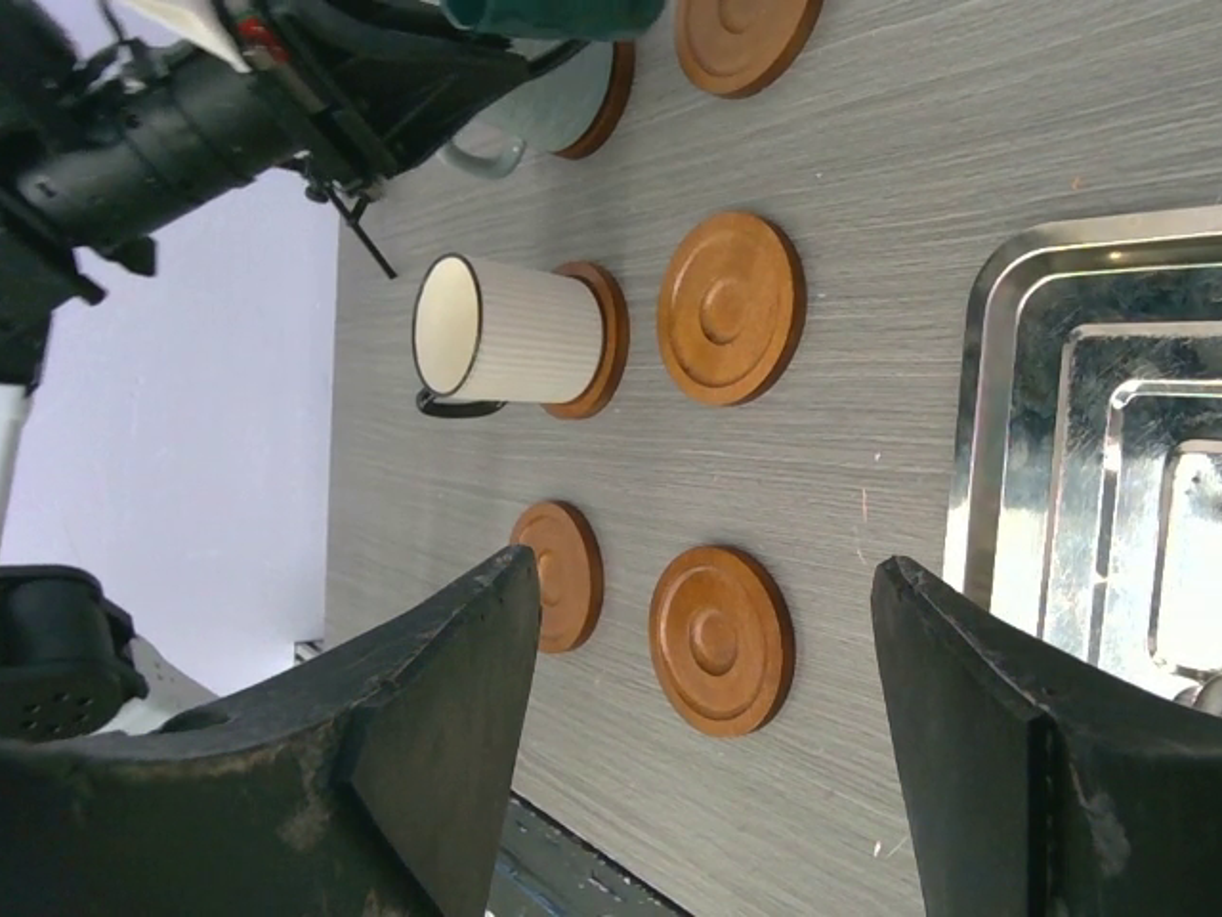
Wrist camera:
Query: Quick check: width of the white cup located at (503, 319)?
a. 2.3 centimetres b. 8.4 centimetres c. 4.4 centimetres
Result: b
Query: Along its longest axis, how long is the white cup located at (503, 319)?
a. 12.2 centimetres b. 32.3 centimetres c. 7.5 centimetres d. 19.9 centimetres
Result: a
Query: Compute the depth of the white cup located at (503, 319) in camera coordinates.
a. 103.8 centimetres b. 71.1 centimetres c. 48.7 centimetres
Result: c
